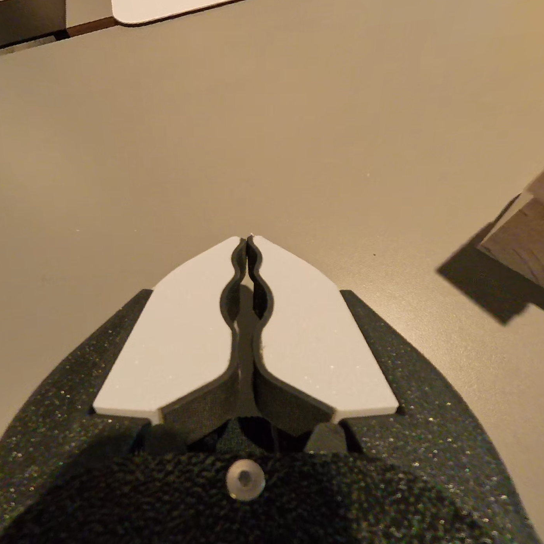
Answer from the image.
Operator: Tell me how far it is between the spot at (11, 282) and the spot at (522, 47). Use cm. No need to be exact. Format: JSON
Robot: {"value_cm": 39}
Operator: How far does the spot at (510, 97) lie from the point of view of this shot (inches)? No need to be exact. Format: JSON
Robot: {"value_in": 9}
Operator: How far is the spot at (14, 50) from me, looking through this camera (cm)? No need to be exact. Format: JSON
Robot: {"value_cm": 30}
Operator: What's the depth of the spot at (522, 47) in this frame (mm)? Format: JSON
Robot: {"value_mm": 249}
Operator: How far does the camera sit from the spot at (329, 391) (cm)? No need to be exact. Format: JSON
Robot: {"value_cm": 7}
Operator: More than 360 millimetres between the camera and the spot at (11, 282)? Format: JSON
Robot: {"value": false}
